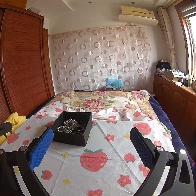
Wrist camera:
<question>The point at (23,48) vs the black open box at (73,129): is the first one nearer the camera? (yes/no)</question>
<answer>No.</answer>
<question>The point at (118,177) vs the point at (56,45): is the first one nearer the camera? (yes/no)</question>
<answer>Yes.</answer>
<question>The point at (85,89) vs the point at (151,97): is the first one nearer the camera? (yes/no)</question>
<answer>No.</answer>
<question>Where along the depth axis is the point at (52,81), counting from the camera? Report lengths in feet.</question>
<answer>7.3 feet.</answer>
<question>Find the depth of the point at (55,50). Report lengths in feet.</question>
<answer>6.4 feet.</answer>
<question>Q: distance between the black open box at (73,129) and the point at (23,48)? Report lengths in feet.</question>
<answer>3.7 feet.</answer>
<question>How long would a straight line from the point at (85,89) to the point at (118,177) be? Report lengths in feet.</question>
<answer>7.1 feet.</answer>
